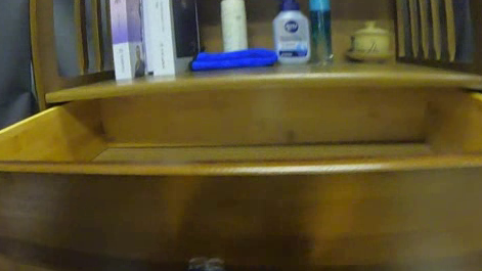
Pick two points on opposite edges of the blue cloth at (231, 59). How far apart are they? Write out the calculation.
Real size ≈ 13.8 cm
Edge pixels: (190, 62), (278, 56)
Size in the image = √((278 − 190)² + (62 − 56)²) = 88 px
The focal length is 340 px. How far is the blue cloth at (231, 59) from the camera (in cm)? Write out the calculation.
Distance = focal length × real size / size in the image = 340 × 13.8 / 88 = 53.3 cm
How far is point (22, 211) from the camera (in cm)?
16.9
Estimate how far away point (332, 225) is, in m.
0.143
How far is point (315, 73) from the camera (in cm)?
32.8
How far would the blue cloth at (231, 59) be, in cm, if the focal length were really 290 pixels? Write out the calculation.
Distance = focal length × real size / size in the image = 290 × 13.8 / 88 = 45.5 cm
